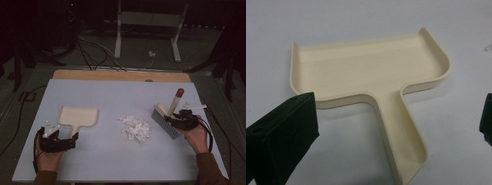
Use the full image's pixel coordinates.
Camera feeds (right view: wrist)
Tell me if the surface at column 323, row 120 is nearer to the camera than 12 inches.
yep
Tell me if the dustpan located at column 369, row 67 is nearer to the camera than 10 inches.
yep
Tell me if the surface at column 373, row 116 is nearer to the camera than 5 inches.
nope
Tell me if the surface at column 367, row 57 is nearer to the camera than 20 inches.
yep
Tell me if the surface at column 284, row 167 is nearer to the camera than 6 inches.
yep
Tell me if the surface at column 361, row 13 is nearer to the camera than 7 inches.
nope
